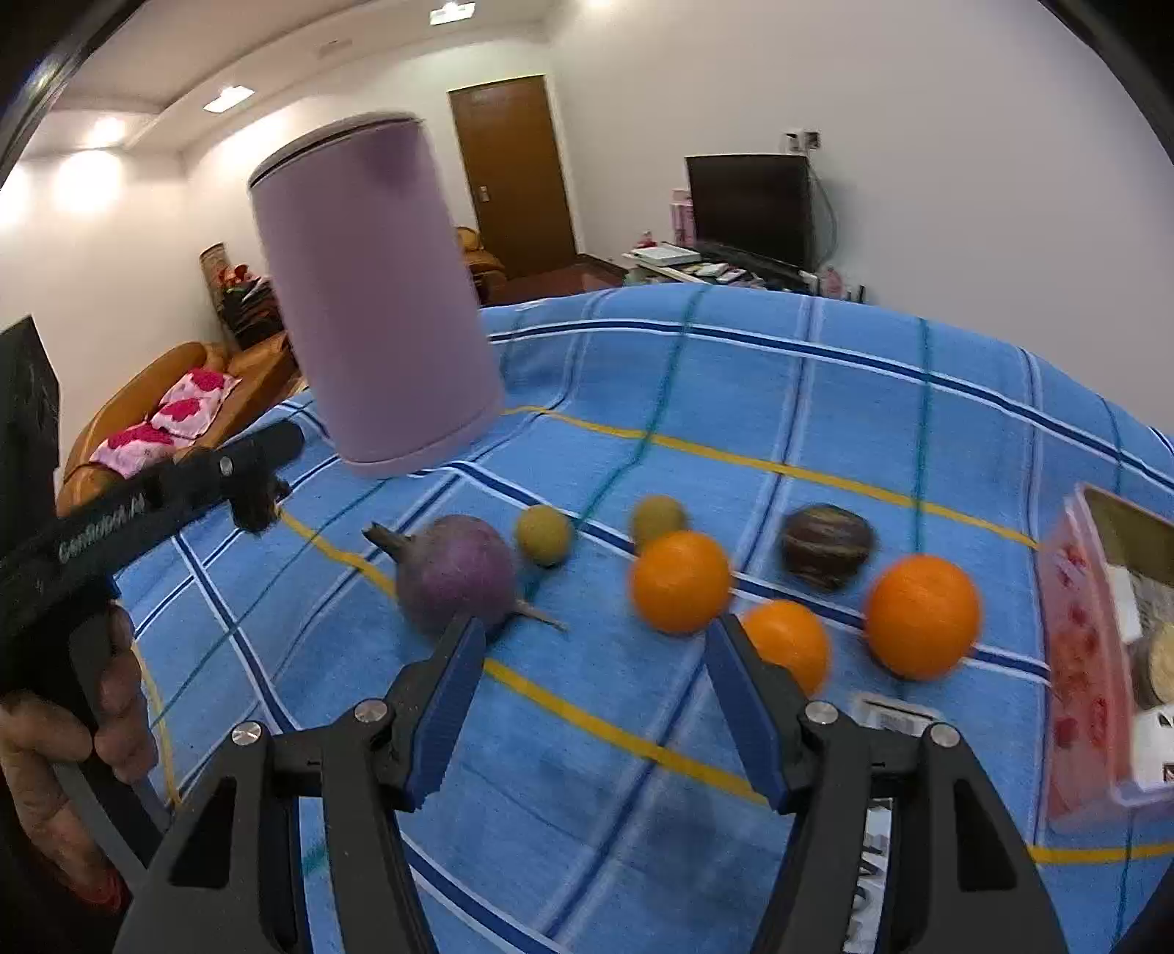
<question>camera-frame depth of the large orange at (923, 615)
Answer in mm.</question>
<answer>Roughly 117 mm.</answer>
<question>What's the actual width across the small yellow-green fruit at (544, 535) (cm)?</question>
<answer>About 2.6 cm, judging by the image.</answer>
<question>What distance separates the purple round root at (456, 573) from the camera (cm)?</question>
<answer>It's 15.1 cm away.</answer>
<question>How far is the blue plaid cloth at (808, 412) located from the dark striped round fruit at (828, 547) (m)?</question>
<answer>Roughly 0.107 m in a straight line.</answer>
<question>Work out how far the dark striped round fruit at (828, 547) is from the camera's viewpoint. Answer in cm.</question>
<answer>Estimated at 15.2 cm.</answer>
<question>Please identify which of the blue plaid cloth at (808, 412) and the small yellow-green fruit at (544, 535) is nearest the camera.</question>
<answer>The small yellow-green fruit is nearer the lens.</answer>
